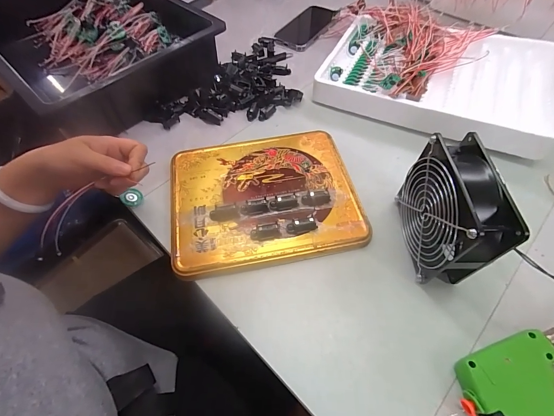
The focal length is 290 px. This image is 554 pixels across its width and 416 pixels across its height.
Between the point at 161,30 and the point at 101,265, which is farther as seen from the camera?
the point at 101,265

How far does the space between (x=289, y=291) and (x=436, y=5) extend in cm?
67.5

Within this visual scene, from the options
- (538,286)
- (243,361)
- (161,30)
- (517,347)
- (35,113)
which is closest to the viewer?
(517,347)

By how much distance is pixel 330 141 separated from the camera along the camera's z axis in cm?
43.7

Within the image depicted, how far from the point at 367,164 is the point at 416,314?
211 mm

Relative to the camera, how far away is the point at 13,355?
0.681 feet

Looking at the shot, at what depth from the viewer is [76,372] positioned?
0.778 feet

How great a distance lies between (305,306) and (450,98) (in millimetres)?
399

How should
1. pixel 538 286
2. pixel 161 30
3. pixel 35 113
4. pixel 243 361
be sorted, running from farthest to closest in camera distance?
pixel 35 113, pixel 161 30, pixel 243 361, pixel 538 286

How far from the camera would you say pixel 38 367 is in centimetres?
21.5

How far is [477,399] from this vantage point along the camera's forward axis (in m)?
0.259

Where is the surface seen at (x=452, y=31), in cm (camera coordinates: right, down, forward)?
(31.2, -31.5, 53.0)

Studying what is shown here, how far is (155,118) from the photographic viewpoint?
483 mm

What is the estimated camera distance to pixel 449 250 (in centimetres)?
29.2

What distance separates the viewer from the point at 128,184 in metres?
0.324

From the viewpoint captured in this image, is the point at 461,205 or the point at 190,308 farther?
the point at 190,308

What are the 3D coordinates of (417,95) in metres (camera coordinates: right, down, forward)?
(0.216, -0.173, 0.458)

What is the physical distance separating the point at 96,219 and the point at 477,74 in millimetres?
1091

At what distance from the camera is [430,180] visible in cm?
30.2

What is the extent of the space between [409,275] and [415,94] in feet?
0.935

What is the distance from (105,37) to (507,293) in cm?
74.8

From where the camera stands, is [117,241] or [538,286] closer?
[538,286]

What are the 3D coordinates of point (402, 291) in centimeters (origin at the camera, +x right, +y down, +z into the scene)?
(13.6, 9.1, 32.5)
